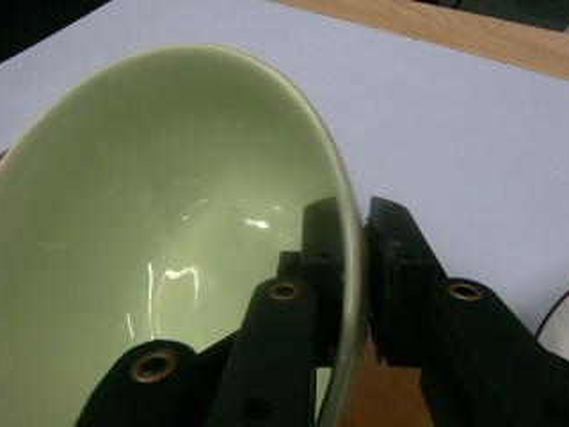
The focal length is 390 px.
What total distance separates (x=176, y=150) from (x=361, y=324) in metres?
0.123

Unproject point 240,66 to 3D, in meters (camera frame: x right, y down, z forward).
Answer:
(-0.014, -0.047, 0.125)

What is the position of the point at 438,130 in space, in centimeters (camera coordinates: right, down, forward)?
(11.2, -6.0, 27.3)

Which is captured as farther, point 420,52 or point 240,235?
point 420,52

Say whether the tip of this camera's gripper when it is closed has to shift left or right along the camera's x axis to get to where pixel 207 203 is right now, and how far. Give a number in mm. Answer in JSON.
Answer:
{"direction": "left", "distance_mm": 53}

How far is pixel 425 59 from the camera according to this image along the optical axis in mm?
324

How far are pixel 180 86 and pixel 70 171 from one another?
60 mm

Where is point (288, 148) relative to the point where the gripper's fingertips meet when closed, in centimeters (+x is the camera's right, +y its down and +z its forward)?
(-1.6, -3.0, 3.2)

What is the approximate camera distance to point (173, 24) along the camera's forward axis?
17.88 inches

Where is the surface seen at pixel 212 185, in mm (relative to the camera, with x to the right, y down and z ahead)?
(-32, -12, 177)

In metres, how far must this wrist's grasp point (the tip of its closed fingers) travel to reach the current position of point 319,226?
0.024

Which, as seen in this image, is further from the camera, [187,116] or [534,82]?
[534,82]

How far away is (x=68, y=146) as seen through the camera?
0.160 m

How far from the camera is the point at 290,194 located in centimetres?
16.2

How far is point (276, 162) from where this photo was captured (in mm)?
158

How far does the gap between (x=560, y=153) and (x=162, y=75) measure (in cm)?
24.5

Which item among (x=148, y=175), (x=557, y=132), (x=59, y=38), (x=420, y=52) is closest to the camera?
(x=148, y=175)

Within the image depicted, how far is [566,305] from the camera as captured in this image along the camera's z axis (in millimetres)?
158

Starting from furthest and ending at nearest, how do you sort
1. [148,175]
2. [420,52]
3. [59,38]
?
[59,38]
[420,52]
[148,175]

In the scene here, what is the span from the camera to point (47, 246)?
166mm

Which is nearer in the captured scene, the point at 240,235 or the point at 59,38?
the point at 240,235

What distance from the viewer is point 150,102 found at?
157 mm

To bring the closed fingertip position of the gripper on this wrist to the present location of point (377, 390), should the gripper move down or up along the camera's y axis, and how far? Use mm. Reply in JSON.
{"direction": "down", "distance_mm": 77}

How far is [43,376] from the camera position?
0.147 meters

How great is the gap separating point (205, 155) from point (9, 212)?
2.96 inches

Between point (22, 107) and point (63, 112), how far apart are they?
1.041 feet

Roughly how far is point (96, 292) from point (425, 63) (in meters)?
0.299
